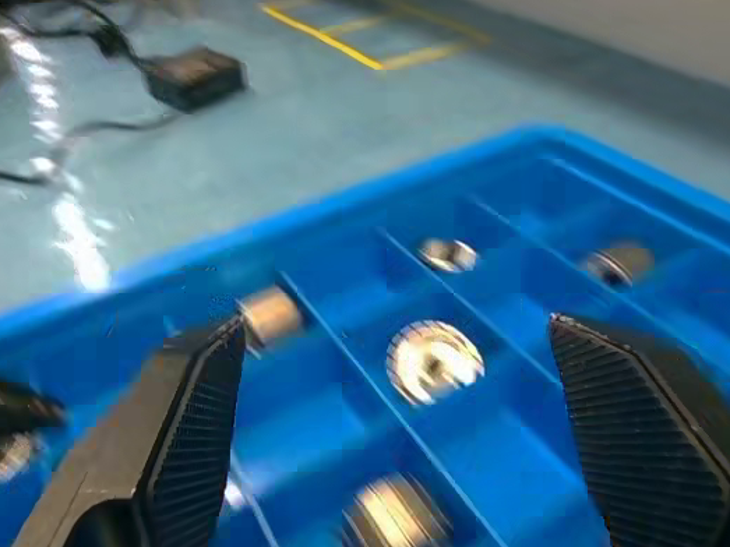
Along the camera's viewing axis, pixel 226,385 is 8.9 cm out.
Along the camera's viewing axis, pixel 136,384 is 7.3 cm out.
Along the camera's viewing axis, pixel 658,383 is 7.6 cm out.
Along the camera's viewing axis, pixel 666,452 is 7.2 cm out.
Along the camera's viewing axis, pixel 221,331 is 9.0 cm out.
